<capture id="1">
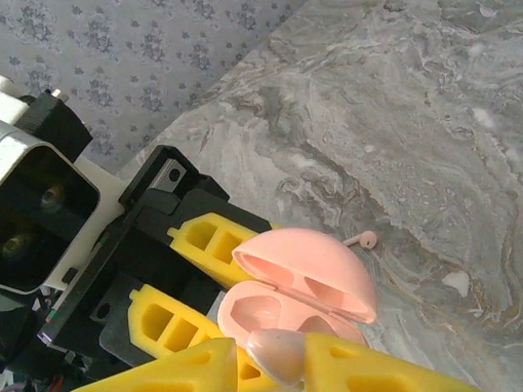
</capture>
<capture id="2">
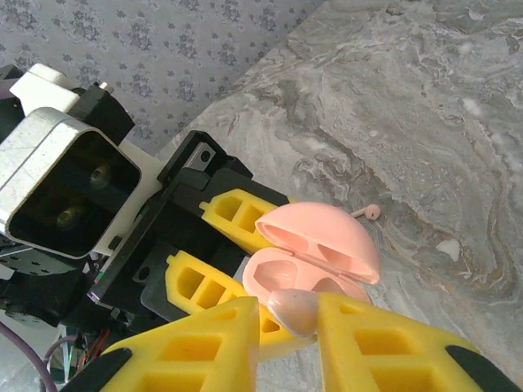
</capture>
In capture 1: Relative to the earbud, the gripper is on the left.
